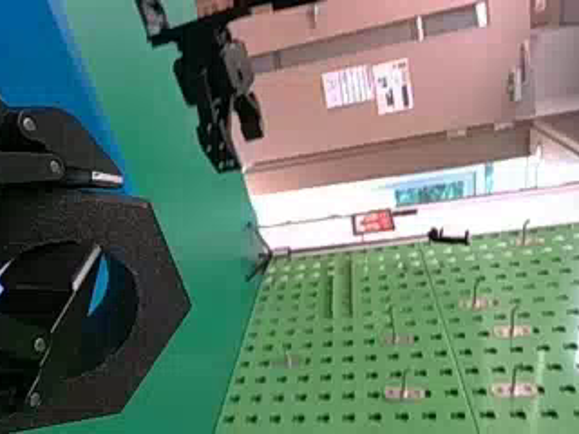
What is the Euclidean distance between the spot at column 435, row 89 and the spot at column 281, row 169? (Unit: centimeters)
They're about 113.3cm apart.
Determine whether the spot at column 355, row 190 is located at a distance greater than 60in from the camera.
Yes.
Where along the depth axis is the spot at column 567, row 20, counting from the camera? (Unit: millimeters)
I'd estimate 2631mm.
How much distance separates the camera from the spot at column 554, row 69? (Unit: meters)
That's 2.509m.
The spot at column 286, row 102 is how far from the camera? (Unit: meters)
About 2.671m from the camera.
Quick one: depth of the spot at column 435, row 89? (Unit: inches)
Roughly 95.6in.
